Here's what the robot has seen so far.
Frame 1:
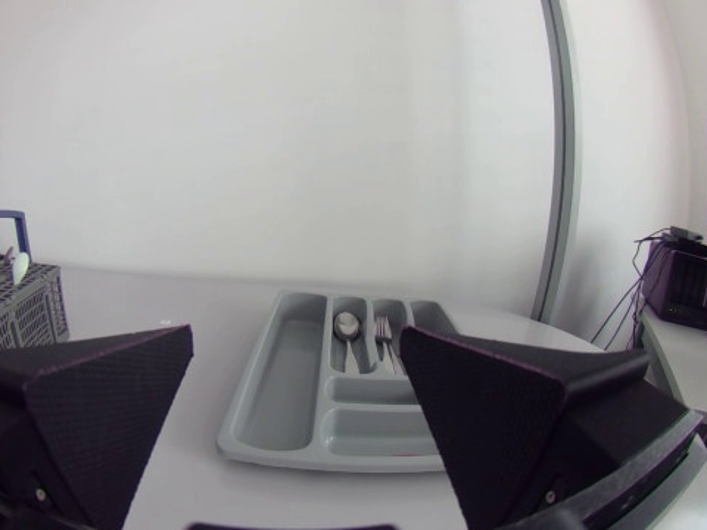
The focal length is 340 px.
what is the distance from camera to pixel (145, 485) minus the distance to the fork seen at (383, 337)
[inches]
-13.0 in

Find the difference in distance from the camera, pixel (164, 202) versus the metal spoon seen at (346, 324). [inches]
6.7 in

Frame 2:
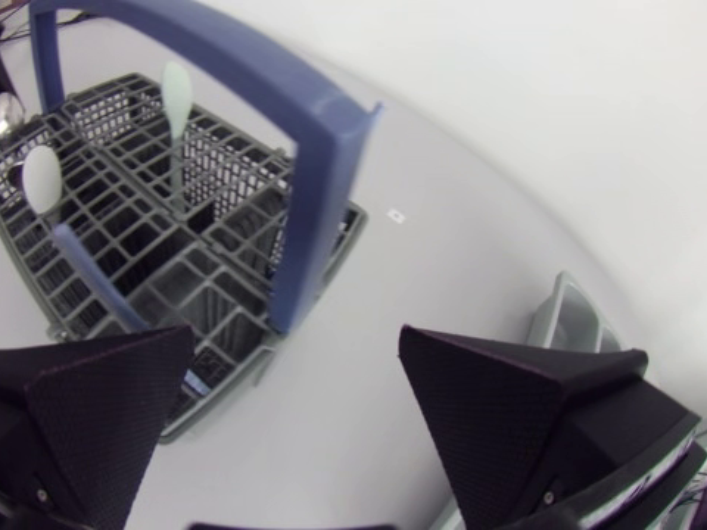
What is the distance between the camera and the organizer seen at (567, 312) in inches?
13.9 in

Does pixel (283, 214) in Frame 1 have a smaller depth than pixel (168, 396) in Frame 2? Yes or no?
no

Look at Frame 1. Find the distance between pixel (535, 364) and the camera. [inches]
2.1 in

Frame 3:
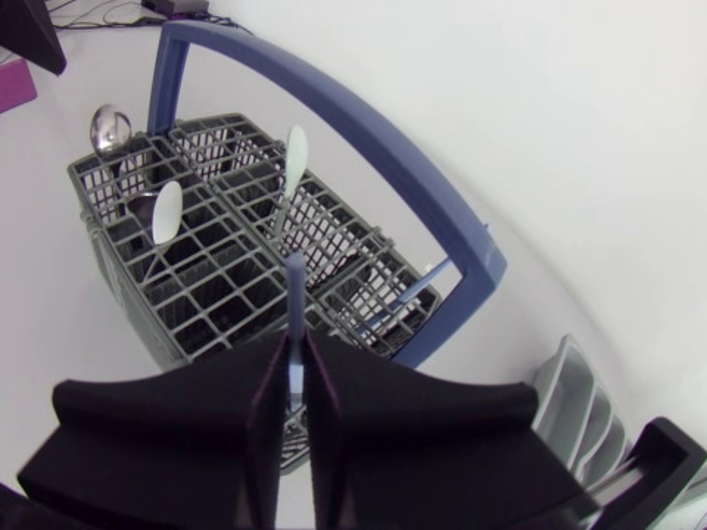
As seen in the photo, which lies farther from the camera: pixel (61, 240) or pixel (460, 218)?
pixel (61, 240)

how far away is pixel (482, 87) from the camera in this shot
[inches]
19.8 in

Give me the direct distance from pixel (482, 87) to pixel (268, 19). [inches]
21.6 in

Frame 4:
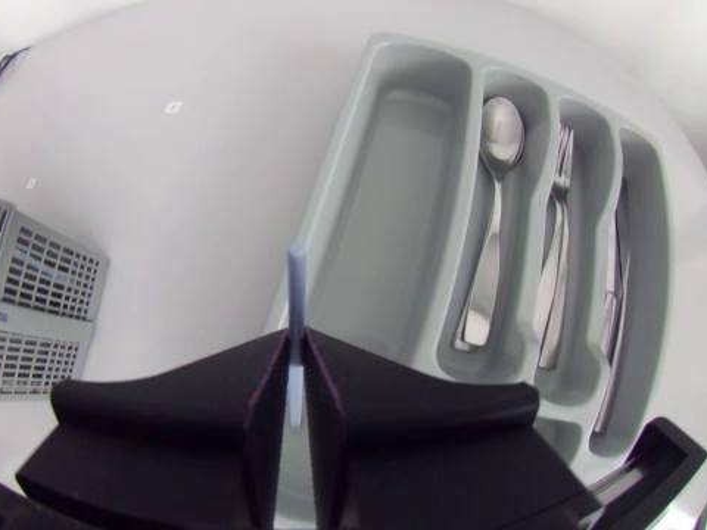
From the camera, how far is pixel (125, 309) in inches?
9.0 in

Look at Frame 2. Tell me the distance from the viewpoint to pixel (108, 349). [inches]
2.1 in

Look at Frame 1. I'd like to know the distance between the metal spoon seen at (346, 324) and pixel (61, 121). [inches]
36.8 in

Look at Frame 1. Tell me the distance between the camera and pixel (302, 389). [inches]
15.4 in

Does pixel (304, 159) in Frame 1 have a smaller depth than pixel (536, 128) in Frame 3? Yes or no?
no

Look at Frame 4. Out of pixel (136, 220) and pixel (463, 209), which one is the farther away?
pixel (136, 220)

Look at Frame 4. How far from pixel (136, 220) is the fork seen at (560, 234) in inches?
14.1 in

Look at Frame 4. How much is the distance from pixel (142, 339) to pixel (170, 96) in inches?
10.0 in

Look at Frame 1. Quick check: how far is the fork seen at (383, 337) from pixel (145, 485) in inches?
15.9 in

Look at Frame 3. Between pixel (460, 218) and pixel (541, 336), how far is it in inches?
17.4 in

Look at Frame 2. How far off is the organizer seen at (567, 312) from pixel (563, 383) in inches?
15.3 in

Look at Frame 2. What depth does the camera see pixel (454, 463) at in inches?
2.8 in

